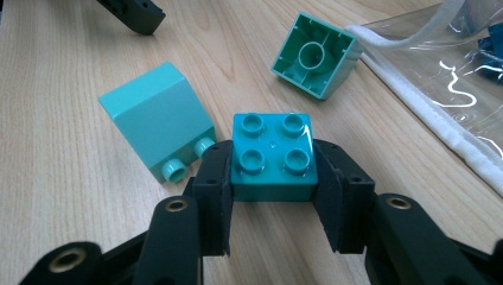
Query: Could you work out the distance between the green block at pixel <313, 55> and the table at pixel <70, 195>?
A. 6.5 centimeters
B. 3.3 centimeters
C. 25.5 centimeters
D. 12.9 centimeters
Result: D
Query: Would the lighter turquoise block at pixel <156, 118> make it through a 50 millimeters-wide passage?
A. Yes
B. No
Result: A
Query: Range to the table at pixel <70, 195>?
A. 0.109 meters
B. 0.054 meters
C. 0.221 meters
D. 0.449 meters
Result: A
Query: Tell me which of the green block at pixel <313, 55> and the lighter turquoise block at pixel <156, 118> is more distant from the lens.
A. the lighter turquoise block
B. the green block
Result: B
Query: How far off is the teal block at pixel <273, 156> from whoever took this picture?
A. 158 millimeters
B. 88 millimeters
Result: B
